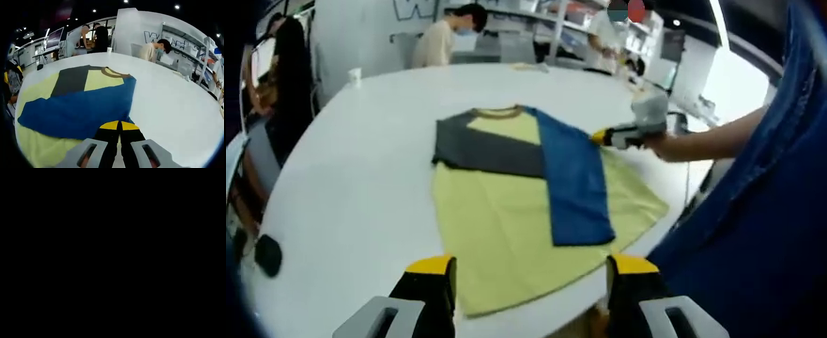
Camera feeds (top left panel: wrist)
Subtracting the depth of the blue sleeve at (80, 108) from that of the grey sleeve at (70, 78) gives 9.5 centimetres.
The table at (168, 105) has a depth from the camera of 18.3 centimetres.
The direct distance between pixel (61, 122) and the blue sleeve at (80, 108) works out to 5.3 centimetres.
Out of pixel (166, 61) and pixel (119, 63), closest to the camera is pixel (119, 63).
The picture puts pixel (145, 125) at a depth of 12.7 centimetres.
Measured from the camera, pixel (116, 45) is 239.7 centimetres away.
